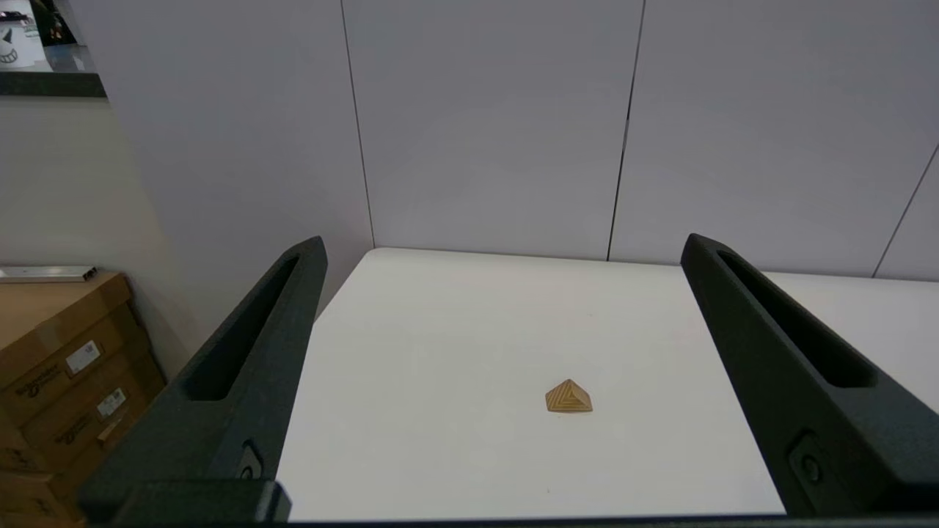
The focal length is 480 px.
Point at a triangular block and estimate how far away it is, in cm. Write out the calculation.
Pixel: (568, 398)
Edges: (545, 397), (588, 395)
Apparent size = √((588 - 545)² + (397 - 395)²) = 43 px
True size ≈ 4.6 cm
Depth = focal length · true size / apparent size = 480 · 4.6 / 43 = 51.3 cm
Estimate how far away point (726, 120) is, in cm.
63.4
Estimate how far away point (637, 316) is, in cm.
63.6
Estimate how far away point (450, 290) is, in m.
0.701
